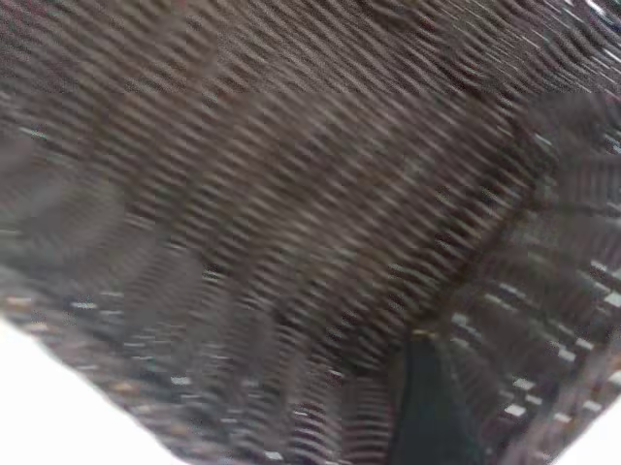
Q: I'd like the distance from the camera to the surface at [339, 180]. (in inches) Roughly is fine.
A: It's 11 in away.
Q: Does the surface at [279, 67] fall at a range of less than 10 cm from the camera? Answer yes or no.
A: no
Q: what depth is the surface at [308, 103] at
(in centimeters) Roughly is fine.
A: Somewhere near 27 cm.
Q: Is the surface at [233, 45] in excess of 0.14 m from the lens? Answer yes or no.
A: yes
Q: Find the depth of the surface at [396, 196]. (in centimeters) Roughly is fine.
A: Somewhere near 27 cm.
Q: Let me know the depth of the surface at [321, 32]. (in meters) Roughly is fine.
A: 0.27 m.
